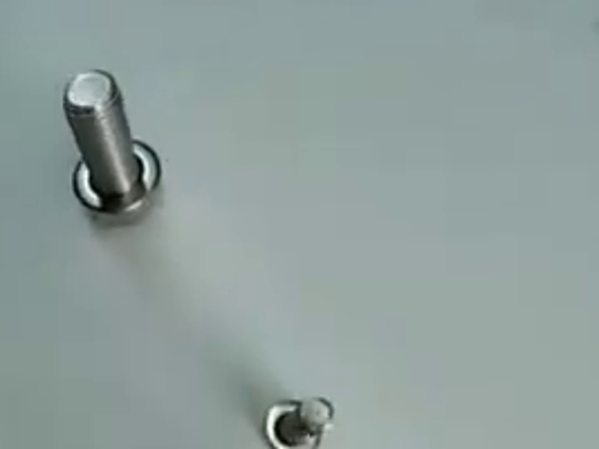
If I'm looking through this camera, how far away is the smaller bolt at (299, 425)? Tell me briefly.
It's about 16.1 cm away.
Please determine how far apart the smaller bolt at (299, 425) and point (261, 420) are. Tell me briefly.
The distance is about 1.5 cm.
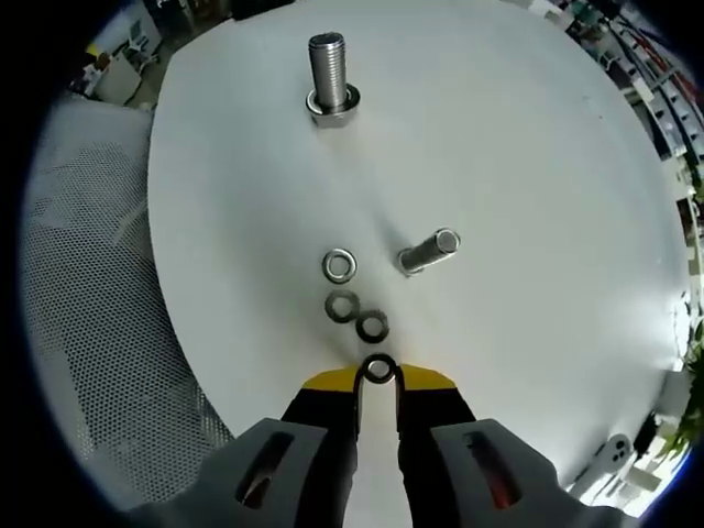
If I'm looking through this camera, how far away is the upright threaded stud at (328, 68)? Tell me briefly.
It's about 9.4 cm away.
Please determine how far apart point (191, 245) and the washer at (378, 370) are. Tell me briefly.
The distance is about 15.1 cm.
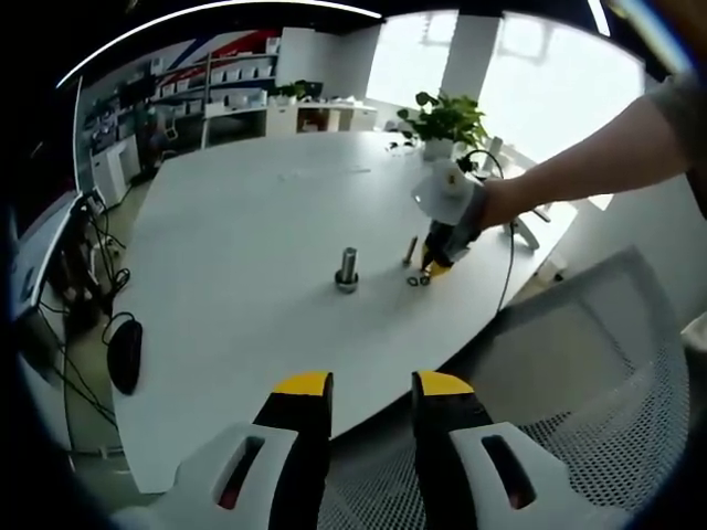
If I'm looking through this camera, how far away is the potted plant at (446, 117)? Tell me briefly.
It's about 80.3 cm away.
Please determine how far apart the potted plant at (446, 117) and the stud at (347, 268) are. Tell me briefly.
The distance is about 88.1 cm.
